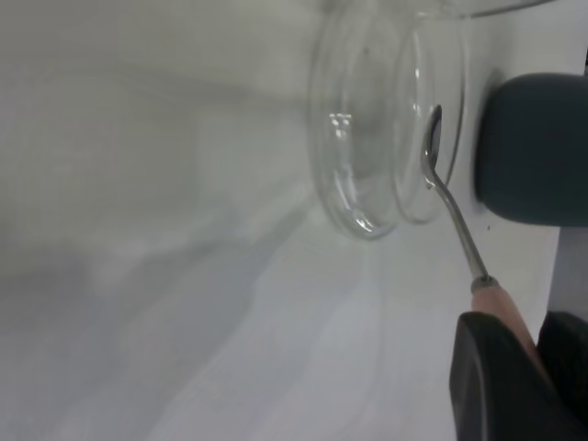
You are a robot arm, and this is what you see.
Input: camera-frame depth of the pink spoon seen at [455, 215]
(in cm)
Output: 34.5 cm
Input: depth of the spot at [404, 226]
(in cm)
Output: 27.4 cm
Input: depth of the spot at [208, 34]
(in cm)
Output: 13.7 cm
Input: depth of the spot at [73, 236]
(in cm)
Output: 11.3 cm
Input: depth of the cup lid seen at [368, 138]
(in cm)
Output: 22.2 cm
